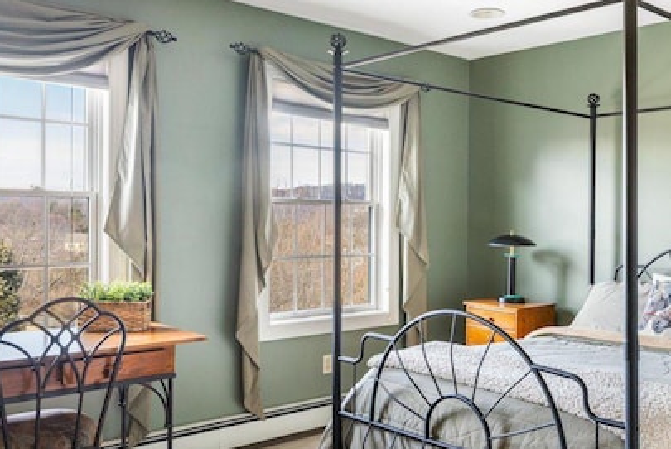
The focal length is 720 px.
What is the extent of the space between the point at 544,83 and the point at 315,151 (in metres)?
1.65

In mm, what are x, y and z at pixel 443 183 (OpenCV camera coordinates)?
(790, -303, 5203)

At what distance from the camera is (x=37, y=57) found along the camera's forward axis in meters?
3.34

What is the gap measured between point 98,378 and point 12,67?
1.44 metres

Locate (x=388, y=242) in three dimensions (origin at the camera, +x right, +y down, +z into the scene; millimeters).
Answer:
(367, 125, 4909)

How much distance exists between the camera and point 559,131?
15.5 ft

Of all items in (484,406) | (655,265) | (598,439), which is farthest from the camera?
(655,265)

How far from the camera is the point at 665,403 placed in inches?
87.4

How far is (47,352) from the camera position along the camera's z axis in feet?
8.84

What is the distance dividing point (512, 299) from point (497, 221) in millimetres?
667

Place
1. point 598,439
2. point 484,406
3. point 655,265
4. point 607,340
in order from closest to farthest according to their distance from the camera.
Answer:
1. point 598,439
2. point 484,406
3. point 607,340
4. point 655,265

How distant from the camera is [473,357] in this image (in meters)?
2.97

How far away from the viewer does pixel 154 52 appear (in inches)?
149

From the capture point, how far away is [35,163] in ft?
11.6

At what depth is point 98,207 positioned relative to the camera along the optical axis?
3701mm

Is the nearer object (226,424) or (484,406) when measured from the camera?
(484,406)

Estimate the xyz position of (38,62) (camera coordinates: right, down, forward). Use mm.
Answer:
(-1330, -732, 3347)

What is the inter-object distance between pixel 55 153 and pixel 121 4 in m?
0.82

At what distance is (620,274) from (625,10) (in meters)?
2.71

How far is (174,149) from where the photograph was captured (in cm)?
386

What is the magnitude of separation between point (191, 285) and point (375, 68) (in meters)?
2.03

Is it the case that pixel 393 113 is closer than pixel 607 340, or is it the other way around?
pixel 607 340

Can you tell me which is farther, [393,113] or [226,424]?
[393,113]
